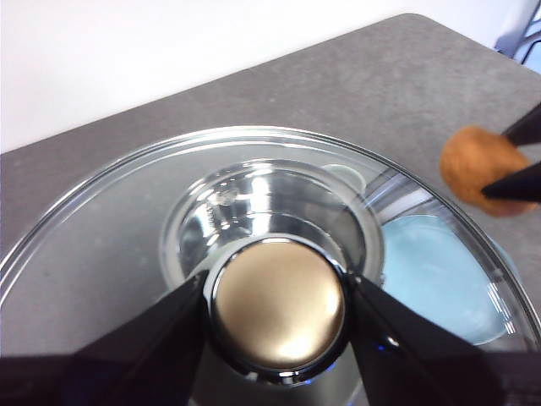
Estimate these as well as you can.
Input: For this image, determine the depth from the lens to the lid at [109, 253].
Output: 55.6cm
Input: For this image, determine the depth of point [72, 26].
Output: 62.6cm
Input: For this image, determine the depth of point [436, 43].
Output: 98.6cm
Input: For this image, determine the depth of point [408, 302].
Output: 48.0cm
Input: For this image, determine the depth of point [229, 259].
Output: 11.5cm
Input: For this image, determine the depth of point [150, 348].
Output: 8.6cm
